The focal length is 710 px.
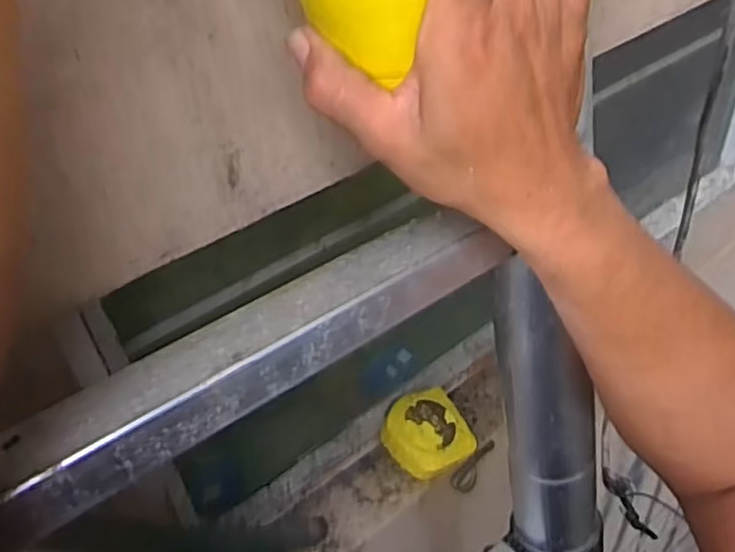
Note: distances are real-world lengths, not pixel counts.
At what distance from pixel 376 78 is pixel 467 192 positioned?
61mm

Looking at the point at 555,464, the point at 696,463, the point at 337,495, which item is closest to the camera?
the point at 696,463

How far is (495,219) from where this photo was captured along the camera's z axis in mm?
308

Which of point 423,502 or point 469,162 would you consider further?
point 423,502

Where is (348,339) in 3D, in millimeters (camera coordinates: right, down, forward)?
(-8, 29, 326)

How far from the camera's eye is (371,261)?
345 mm

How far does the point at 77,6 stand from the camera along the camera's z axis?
27.3 cm

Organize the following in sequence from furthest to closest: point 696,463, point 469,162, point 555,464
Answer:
point 555,464, point 696,463, point 469,162

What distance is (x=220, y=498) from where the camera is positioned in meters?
0.65

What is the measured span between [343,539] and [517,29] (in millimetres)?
516

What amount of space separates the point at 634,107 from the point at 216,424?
2.265 ft

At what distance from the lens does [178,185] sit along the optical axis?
0.34 m

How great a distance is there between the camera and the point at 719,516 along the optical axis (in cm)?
38.1

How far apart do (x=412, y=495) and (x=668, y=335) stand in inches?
15.66

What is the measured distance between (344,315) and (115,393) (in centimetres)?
10.0

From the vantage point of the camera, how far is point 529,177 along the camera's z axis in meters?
0.30

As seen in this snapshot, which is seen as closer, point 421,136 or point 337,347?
point 421,136

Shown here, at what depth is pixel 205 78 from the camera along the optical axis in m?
0.32

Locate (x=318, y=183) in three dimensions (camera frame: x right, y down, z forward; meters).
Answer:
(-0.026, -0.050, 0.388)

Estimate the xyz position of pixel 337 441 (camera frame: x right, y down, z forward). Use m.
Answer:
(-0.028, 0.162, 0.693)

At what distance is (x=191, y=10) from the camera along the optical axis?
300 millimetres

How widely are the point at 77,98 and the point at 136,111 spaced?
0.03 m

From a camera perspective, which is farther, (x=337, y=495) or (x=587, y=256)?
(x=337, y=495)
